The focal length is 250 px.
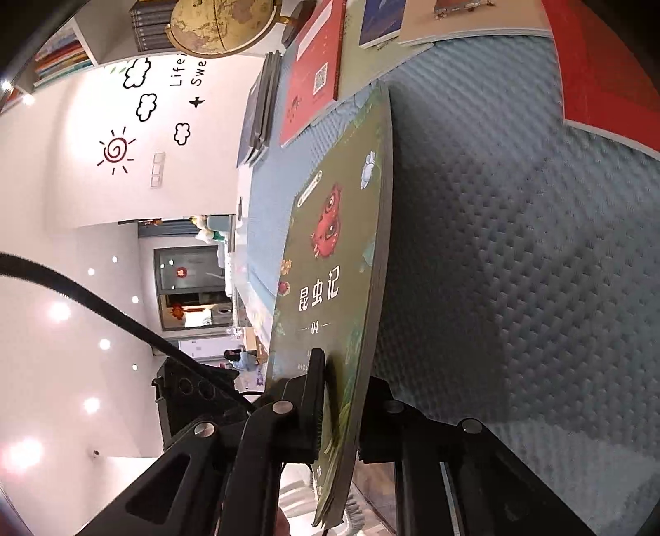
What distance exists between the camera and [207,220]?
6.378ft

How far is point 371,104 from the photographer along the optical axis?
0.135 m

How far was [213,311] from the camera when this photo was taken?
4.753 meters

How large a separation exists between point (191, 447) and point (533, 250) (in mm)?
141

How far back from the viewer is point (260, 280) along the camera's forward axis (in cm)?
45.2

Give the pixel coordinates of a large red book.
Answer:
(597,74)

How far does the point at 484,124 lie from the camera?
0.080 metres

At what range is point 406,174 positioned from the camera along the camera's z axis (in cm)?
13.0

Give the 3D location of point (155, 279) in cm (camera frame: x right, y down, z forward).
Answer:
(-338.7, -20.7, 402.0)

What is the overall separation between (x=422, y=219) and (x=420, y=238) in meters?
0.010

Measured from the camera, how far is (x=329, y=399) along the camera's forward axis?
10.4 cm

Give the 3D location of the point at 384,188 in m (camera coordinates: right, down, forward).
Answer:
(0.026, -0.049, 0.114)

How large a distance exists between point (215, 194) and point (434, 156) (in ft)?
5.713

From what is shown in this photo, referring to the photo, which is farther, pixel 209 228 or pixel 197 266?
pixel 197 266

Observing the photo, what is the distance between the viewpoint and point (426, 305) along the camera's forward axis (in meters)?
0.128

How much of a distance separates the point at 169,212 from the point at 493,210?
1.861 metres

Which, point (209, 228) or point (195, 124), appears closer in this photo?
point (195, 124)

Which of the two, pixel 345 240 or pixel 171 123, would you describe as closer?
pixel 345 240
